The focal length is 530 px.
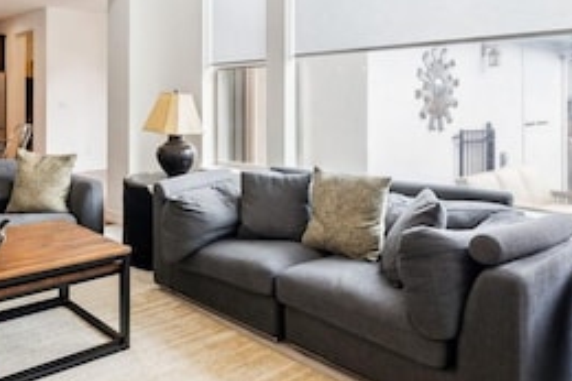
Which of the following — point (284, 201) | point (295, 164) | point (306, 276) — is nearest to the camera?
point (306, 276)

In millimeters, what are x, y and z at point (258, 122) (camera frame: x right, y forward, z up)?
(-283, 4741, 636)

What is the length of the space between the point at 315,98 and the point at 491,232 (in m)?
2.26

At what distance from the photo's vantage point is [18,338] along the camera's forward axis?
282 centimetres

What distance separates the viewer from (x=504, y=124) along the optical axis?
444cm

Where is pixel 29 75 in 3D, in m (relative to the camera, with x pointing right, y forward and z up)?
(-4.88, 9.18, 2.16)

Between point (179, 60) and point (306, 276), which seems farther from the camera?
point (179, 60)

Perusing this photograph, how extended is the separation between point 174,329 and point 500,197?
1891 mm

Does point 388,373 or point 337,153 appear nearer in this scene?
point 388,373

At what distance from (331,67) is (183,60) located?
139 cm

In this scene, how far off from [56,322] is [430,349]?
196 cm

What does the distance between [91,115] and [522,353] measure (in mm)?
8453

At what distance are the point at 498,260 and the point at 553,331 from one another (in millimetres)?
401

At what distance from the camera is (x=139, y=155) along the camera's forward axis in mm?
5039

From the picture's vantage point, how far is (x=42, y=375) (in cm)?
243

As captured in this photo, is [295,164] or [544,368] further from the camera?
[295,164]

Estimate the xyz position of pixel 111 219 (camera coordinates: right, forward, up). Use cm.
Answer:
(-183, 538, -27)

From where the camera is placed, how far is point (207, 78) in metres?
4.66

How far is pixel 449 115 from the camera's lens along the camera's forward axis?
14.8ft

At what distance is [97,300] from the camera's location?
3368mm

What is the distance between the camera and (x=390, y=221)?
309cm

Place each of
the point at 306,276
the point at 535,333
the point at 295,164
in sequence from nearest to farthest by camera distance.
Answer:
the point at 535,333 < the point at 306,276 < the point at 295,164

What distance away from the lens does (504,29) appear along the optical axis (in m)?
3.11
